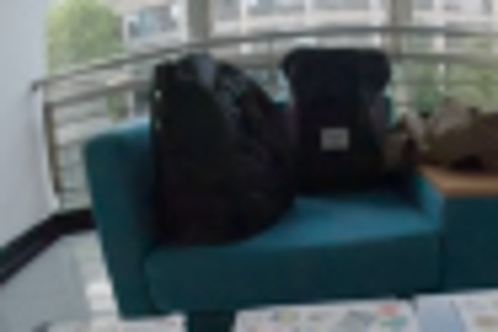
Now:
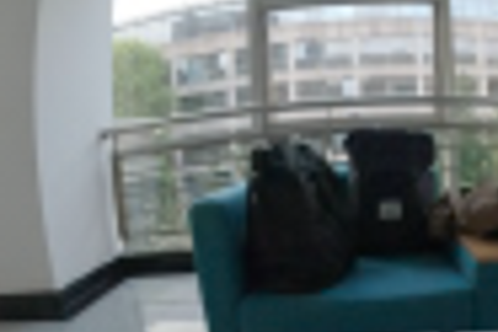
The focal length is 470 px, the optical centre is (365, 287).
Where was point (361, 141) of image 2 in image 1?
[301, 63]
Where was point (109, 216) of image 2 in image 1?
[43, 172]
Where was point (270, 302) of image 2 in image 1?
[183, 257]
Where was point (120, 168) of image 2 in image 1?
[52, 120]
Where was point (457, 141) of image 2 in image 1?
[414, 75]
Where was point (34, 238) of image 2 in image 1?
out of view
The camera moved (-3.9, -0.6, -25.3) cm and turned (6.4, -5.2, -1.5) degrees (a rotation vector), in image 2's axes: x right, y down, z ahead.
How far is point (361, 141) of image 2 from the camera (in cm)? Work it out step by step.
Same point in image 1: (301, 63)
Lens distortion: too large to triangulate
Depth by eye ≈ 154.1 cm
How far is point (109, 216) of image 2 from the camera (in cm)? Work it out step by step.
Same point in image 1: (43, 172)
Lens distortion: too large to triangulate
Depth by eye ≈ 304.8 cm
